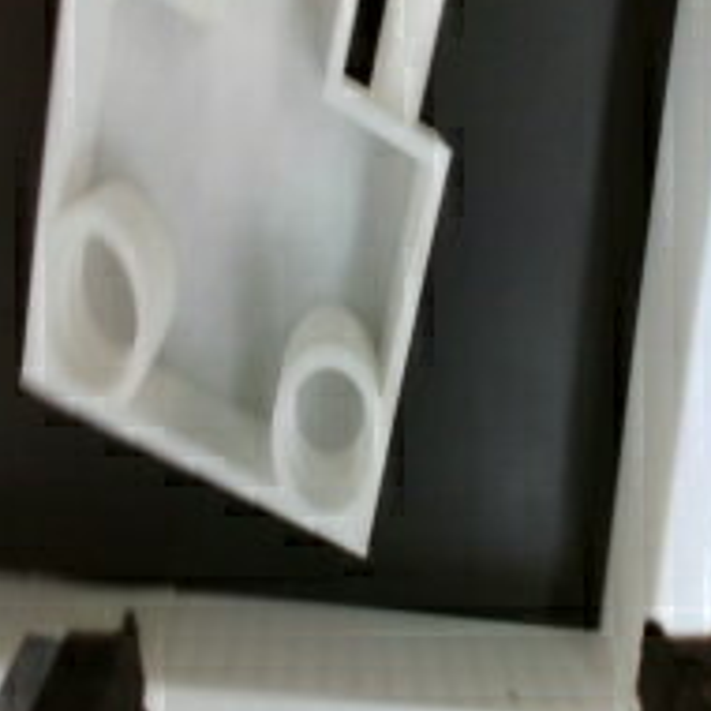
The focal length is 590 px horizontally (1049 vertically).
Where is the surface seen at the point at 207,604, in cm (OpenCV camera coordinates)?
(-5.2, 4.9, 20.7)

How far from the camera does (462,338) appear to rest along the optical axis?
0.640ft

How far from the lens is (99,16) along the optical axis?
0.167 m

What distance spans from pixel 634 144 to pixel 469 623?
10.5cm

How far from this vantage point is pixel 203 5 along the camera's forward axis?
0.490 feet

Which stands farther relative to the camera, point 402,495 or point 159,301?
point 402,495

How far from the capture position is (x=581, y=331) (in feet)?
0.641

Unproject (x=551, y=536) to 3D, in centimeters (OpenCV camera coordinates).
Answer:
(6.9, 3.6, 20.8)

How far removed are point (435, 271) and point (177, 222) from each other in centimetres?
8.2

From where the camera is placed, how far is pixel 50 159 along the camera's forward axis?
0.517 feet

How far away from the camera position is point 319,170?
0.184m

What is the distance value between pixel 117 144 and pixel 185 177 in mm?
21

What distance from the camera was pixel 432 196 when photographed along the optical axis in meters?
0.157

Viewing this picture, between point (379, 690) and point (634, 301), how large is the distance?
0.108 meters

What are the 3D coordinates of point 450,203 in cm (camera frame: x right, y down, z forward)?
(3.0, -2.7, 18.7)

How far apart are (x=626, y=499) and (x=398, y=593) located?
79mm

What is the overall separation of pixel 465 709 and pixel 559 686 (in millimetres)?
34

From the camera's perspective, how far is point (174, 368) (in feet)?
0.635

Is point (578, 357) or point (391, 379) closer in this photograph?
point (391, 379)

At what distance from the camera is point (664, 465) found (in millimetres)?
179

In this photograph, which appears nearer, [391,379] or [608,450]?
[391,379]
